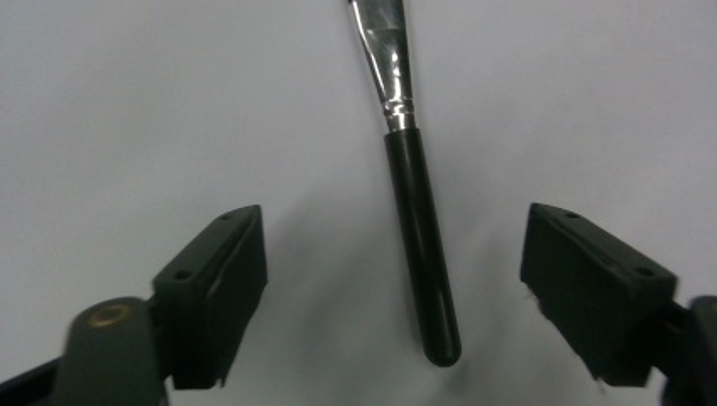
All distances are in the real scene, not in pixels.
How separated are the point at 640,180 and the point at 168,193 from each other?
0.532 ft

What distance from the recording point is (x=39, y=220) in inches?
4.73

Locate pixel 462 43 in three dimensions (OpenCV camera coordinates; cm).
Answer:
(3.6, -5.5, 12.6)

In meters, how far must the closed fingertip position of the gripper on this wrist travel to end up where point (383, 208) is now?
0.012

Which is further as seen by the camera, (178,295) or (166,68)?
(166,68)

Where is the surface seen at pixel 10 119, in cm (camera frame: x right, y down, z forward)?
(-11.5, -2.8, 12.0)

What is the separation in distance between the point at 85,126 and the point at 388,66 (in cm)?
10.2

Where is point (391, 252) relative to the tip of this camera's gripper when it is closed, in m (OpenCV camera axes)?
(0.001, 0.009, 0.010)

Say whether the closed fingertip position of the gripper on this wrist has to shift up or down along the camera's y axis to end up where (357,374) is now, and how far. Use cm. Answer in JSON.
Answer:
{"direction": "down", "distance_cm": 5.0}

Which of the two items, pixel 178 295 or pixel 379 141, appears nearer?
pixel 178 295

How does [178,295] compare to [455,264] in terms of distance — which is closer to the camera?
[178,295]

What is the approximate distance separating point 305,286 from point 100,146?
0.083 metres

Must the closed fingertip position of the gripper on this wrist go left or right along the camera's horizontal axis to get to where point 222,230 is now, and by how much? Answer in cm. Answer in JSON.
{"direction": "left", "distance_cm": 4.0}

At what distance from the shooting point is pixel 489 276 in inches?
4.92

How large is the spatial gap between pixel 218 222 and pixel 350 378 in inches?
2.84

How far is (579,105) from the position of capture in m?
0.127

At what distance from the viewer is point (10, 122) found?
12.0 cm

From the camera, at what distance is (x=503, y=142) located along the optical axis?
0.414 ft

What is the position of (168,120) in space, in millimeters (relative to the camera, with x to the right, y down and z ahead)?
(-64, -28, 122)

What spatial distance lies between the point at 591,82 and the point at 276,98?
0.109 metres

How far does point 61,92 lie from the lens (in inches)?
4.77

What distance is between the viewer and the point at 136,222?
12.1cm

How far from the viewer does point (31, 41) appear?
0.397ft

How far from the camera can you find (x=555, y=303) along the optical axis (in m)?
0.083

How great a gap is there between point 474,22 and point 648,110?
0.069 metres
